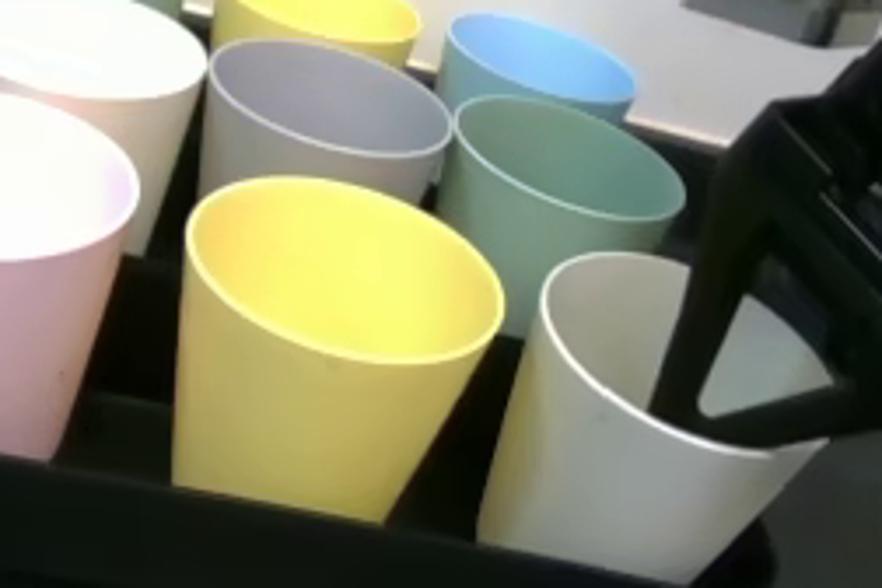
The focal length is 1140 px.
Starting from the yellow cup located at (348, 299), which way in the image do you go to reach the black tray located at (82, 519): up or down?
down
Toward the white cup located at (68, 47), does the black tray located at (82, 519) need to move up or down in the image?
up
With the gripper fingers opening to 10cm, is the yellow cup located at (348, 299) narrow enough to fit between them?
yes
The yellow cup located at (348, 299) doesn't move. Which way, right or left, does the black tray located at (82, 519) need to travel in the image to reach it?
right
